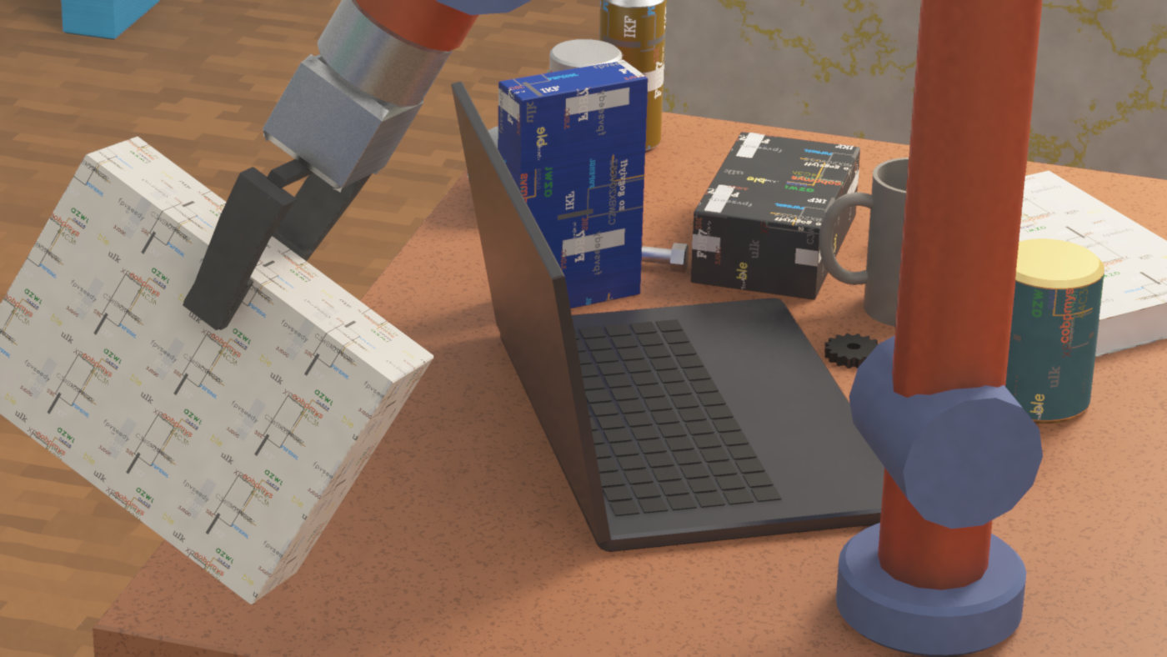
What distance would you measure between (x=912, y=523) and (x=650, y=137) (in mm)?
737

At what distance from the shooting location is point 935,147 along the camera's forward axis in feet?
5.850

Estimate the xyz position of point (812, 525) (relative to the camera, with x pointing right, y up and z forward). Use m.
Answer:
(0.147, -0.127, 2.028)

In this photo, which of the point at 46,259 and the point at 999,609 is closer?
the point at 46,259

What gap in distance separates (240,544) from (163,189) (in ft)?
0.653

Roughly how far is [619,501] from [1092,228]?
21.15 inches

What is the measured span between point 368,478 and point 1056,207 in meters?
0.638

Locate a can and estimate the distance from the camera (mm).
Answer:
(1054, 328), 2133 mm

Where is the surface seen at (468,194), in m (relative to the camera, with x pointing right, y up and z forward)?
(-0.091, 0.106, 2.487)

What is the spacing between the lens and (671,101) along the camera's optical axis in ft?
9.673

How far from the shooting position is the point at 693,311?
7.499ft

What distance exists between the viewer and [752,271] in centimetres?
233.7

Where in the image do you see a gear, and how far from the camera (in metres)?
[848,349], 2.246 metres

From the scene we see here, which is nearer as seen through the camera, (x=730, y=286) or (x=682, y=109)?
(x=730, y=286)

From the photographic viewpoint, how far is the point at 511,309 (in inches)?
84.74

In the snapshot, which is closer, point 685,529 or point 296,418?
point 296,418

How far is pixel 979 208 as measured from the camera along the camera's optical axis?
1.791 meters

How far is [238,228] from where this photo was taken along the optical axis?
1644mm

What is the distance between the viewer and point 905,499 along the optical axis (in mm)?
1887
